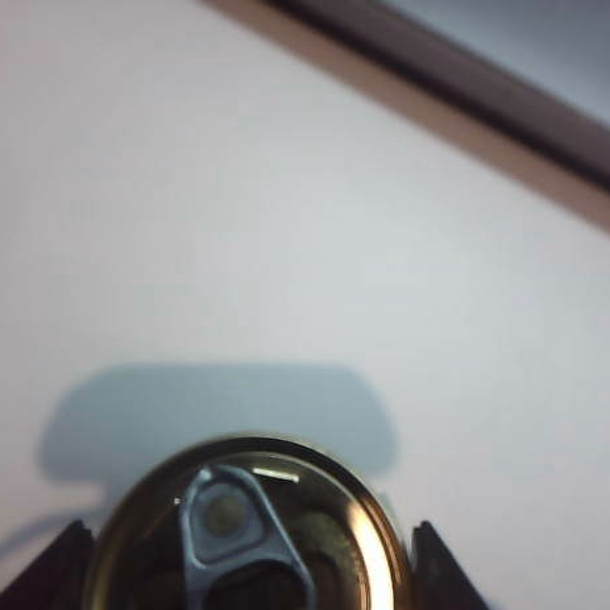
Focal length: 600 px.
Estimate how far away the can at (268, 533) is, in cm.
9.6
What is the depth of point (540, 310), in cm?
16.1
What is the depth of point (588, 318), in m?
0.161
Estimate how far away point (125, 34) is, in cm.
18.5
